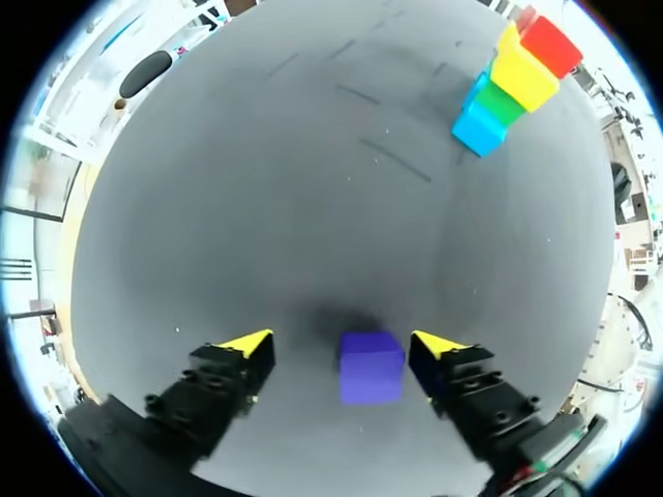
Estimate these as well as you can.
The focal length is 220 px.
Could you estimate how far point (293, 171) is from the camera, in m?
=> Roughly 0.125 m.
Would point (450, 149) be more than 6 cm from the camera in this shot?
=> Yep.
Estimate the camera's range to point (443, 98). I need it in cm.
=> Roughly 13.0 cm.
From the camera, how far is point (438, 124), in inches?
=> Roughly 5.0 in.
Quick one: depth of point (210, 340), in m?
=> Roughly 0.119 m.
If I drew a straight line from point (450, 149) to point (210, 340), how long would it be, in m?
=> Roughly 0.210 m.
